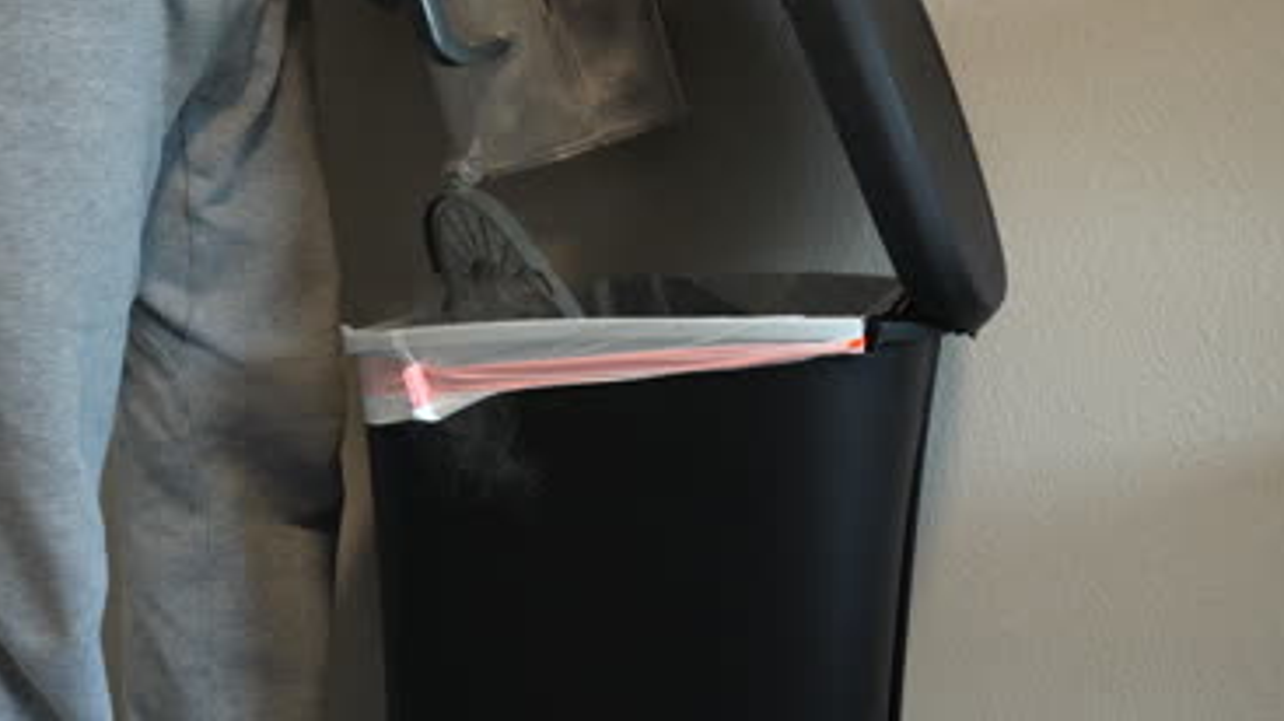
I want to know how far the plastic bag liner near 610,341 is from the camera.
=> 119.0cm
